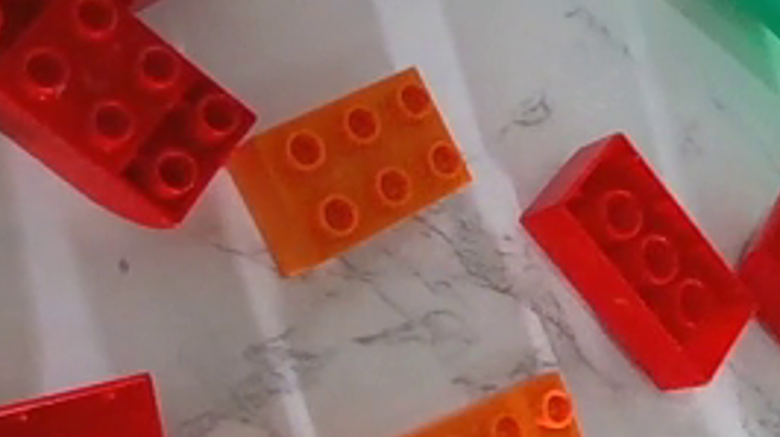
Input: In an unaltered print of this photo, which half, left or right, should you tell a friend to check for the red studded block seen at (39, 54)?
Output: left
Input: If the picture were flipped upside down, would the orange brick seen at (326, 180) be below the red studded block seen at (39, 54)?
Output: no
Input: Sorting by position in the frame with the lowest in the image listed first, which of the orange brick seen at (326, 180) or the red studded block seen at (39, 54) comes first?
Output: the orange brick
Input: If paper is unrolled rightward across the image from beyond both, which of the orange brick seen at (326, 180) or the red studded block seen at (39, 54) vanishes under it second?
Output: the orange brick
